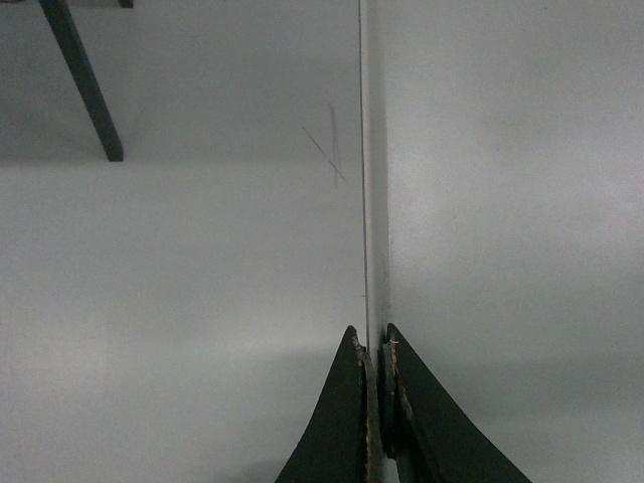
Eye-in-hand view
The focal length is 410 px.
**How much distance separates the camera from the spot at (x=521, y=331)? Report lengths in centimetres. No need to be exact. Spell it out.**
eleven centimetres

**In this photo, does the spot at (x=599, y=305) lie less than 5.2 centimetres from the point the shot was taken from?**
no

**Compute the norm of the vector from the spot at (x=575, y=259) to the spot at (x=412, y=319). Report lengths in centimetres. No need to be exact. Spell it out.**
five centimetres

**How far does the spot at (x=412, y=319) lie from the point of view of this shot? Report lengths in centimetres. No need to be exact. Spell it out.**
eleven centimetres

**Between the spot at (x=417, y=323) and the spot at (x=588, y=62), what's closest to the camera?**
the spot at (x=417, y=323)

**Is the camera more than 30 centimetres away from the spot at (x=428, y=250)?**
no

